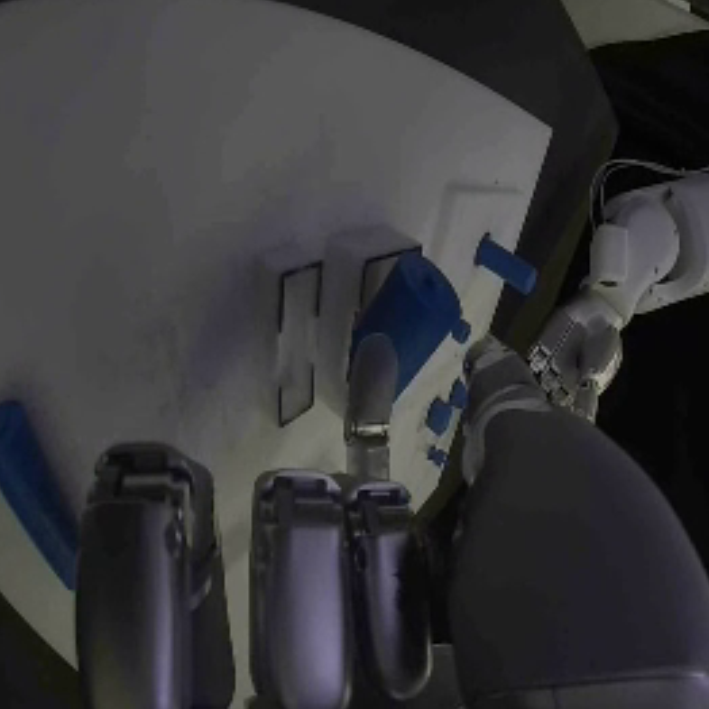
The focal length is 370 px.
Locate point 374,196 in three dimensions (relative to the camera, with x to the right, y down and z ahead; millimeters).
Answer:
(7, -55, 154)

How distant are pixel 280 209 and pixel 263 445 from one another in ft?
0.267

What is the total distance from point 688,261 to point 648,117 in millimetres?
864

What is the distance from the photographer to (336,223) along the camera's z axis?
144 mm

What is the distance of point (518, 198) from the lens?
269 millimetres

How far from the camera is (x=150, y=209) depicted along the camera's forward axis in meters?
0.090

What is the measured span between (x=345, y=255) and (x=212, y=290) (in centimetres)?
4.8

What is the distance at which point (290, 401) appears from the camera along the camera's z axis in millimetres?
149

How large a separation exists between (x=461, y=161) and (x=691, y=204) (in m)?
0.300

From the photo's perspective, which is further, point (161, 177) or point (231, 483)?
point (231, 483)

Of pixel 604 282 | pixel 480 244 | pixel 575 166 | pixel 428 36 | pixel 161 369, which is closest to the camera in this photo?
pixel 161 369

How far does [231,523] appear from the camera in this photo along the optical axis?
6.27 inches

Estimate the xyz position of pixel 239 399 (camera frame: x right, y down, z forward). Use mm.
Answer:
(-45, 13, 140)

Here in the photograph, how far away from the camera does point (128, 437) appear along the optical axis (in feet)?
0.348

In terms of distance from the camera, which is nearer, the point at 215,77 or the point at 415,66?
the point at 215,77

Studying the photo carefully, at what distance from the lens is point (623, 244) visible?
0.900 ft

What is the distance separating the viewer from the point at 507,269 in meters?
0.226

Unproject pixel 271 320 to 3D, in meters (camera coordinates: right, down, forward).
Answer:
(-0.029, -0.010, 0.129)

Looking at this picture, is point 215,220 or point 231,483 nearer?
point 215,220

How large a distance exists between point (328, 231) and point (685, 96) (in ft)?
4.114

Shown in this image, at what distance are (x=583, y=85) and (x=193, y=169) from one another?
36.4 centimetres

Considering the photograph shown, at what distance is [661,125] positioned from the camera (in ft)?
2.493

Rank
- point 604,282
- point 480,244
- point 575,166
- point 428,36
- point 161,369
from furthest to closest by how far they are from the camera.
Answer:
1. point 575,166
2. point 604,282
3. point 480,244
4. point 428,36
5. point 161,369
